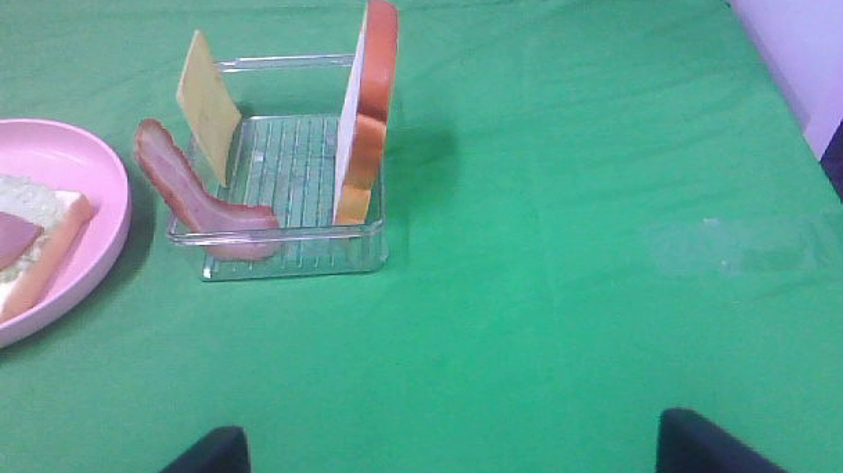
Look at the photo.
Right now, the reddish-pink bacon strip at (164,165) is 14 in from the gripper tips.
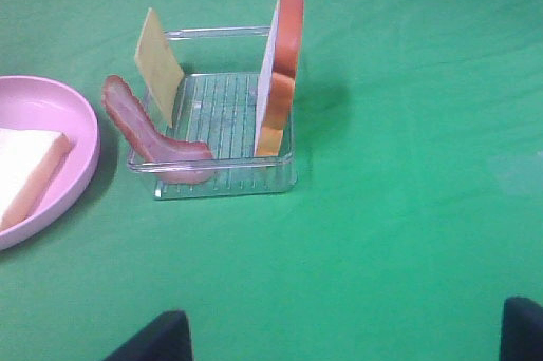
Right now, the reddish-pink bacon strip is 14 in from the gripper tips.
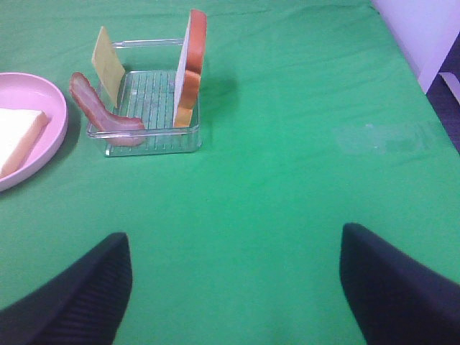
Right now, the reddish-pink bacon strip is 14 in from the gripper tips.
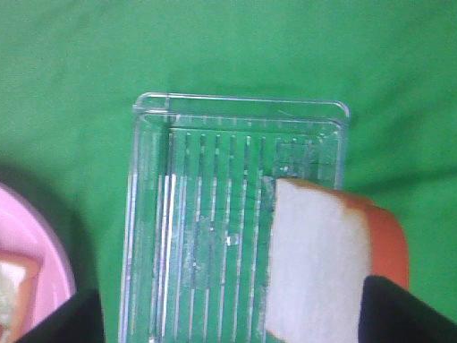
Right now, the bread at (333,239) is 5 in from the gripper tips.
